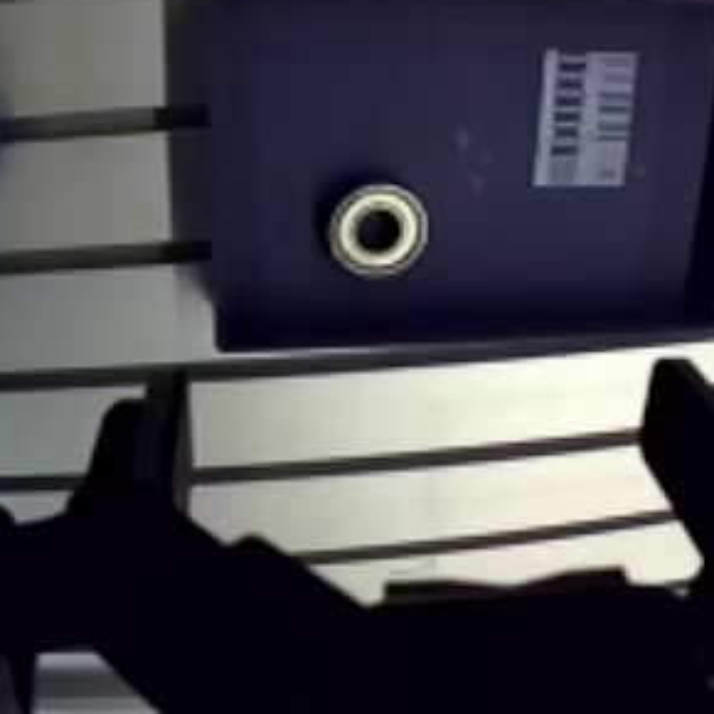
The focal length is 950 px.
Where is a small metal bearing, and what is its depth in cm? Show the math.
Position in the image: (380, 217)
Opposite edges: (328, 231), (427, 231)
Apparent size = 427 - 328 = 99 px
Real size ≈ 3.5 cm
Distance = focal length · real size / apparent size = 950 · 3.5 / 99 = 33.6 cm
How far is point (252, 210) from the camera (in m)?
0.328
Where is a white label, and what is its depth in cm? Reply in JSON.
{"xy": [587, 109], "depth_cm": 31.9}
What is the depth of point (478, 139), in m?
0.322
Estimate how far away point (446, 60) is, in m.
0.311
